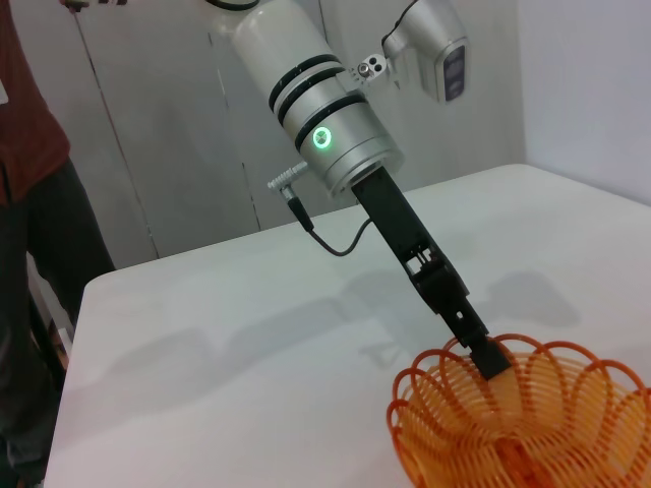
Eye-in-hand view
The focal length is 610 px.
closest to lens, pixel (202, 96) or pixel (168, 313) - pixel (168, 313)
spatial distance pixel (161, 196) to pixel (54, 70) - 1.7 feet
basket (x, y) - (529, 427)
